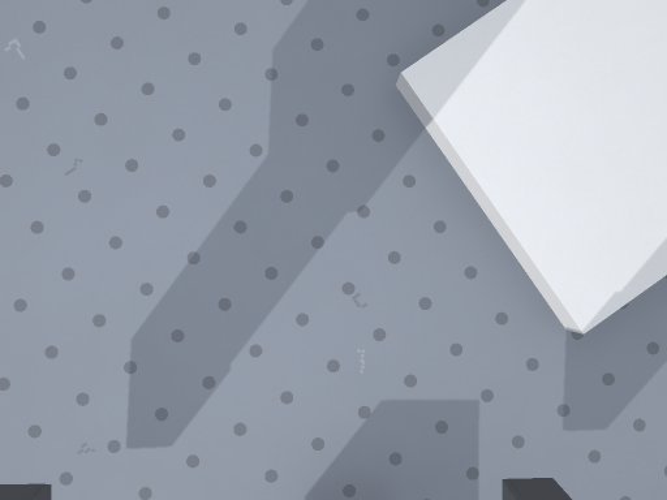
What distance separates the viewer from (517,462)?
0.404 ft

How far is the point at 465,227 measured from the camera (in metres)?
0.124

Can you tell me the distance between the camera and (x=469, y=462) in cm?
12.3

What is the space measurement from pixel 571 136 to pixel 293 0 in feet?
0.220

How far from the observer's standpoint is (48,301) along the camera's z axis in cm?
12.2

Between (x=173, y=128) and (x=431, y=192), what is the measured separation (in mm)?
59

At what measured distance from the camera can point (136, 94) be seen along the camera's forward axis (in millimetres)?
123

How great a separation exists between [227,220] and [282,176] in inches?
0.61

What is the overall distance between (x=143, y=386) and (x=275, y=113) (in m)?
0.066

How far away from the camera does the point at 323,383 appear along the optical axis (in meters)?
0.123

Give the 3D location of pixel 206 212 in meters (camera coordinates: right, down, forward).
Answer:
(-0.028, -0.008, 0.123)

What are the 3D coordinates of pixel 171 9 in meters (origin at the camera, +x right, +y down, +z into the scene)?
(-0.036, -0.053, 0.124)

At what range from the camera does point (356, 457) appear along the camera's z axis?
122mm

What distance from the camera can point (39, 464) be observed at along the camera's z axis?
121 millimetres
